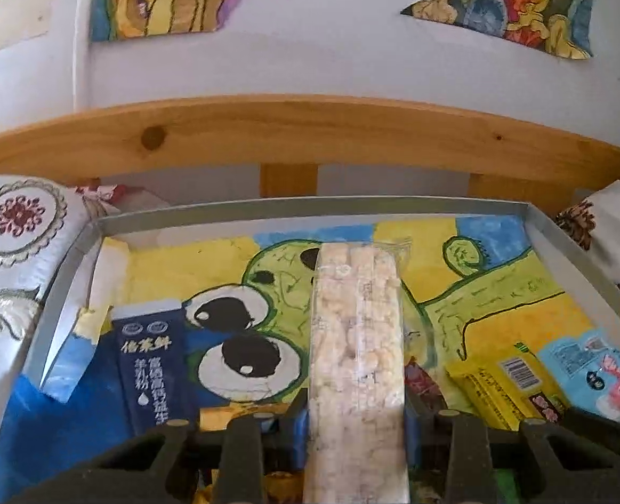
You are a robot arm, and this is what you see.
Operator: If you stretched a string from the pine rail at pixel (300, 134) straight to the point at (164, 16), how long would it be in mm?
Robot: approx. 180 mm
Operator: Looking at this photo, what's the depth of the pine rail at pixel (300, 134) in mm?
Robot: approx. 298 mm
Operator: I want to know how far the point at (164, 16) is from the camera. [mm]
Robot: approx. 299 mm
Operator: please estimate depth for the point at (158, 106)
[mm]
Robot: approx. 277 mm
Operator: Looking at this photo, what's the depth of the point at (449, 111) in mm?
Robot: approx. 302 mm
